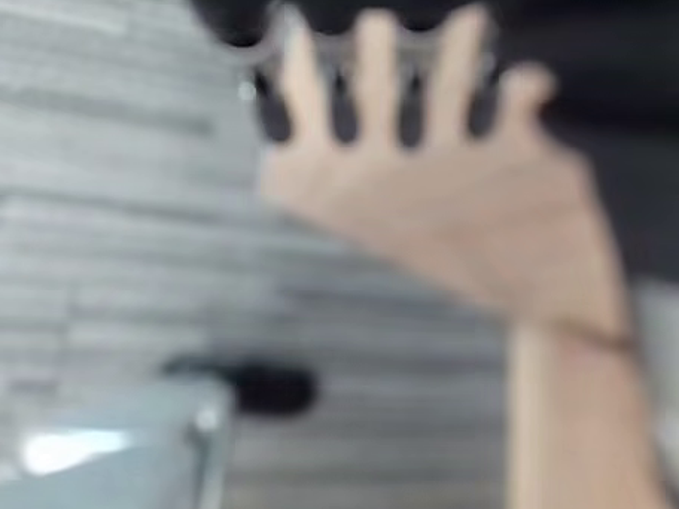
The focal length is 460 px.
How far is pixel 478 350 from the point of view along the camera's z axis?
0.630 m

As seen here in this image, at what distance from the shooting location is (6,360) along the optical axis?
1.682ft

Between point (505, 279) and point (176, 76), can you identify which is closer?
point (505, 279)

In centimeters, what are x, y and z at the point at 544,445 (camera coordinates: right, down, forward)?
(27.4, 25.7, 58.2)

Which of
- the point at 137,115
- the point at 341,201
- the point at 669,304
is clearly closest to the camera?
the point at 669,304

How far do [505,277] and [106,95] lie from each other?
19.73 inches

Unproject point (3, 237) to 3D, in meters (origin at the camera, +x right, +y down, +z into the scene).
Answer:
(-0.350, -0.016, 0.535)

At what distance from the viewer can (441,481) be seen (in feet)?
1.910

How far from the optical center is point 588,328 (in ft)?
1.797

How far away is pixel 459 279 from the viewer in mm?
581

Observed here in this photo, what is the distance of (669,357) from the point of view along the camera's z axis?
0.092 metres

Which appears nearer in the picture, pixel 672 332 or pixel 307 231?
pixel 672 332

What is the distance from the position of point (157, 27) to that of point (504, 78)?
0.611m

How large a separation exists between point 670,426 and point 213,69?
62.3 centimetres

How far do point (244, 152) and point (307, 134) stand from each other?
0.238 m

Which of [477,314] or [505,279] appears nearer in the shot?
[505,279]

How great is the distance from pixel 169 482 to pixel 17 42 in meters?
0.549

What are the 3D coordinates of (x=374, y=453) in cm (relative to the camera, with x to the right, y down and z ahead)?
(4.4, 25.3, 57.1)

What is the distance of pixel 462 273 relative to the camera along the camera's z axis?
0.558 metres

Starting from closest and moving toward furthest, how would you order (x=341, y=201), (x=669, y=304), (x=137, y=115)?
(x=669, y=304) → (x=341, y=201) → (x=137, y=115)

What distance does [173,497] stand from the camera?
242mm

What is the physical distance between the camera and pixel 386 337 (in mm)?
603

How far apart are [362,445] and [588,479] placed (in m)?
0.282
